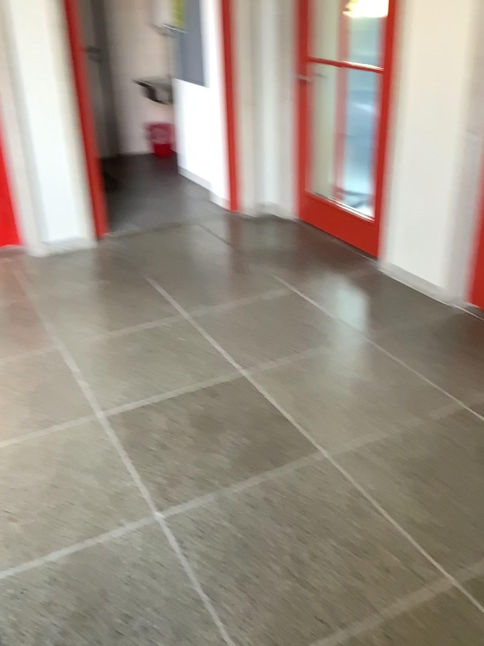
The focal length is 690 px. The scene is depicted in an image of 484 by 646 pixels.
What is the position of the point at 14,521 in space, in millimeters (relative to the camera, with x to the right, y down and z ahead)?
(-766, 669, 2328)

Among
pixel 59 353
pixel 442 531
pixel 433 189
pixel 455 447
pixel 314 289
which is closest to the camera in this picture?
pixel 442 531

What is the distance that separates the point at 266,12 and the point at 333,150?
40.3 inches

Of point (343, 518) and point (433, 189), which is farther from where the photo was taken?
point (433, 189)

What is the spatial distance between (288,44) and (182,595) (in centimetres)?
379

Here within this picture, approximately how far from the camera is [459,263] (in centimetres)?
358

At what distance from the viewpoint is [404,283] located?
13.0 ft

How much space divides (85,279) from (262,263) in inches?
43.1

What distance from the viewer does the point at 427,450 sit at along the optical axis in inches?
102

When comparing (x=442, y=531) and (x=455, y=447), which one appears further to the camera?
(x=455, y=447)

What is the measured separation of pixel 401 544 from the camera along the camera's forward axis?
2174 mm

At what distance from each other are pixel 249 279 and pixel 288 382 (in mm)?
1186

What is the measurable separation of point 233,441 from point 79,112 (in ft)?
8.83

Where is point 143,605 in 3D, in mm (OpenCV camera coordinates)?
(-286, 821, 2000)

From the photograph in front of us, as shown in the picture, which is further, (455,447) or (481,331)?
(481,331)

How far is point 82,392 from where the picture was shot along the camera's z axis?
304 cm

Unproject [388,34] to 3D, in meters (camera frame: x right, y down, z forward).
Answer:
(0.81, -1.59, 3.81)

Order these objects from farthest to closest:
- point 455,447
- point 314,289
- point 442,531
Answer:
point 314,289
point 455,447
point 442,531

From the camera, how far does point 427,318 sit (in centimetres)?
358

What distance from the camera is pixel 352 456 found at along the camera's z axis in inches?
102

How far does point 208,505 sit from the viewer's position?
2370 millimetres

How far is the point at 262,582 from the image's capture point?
2056 millimetres

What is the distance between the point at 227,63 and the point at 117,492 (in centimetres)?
339
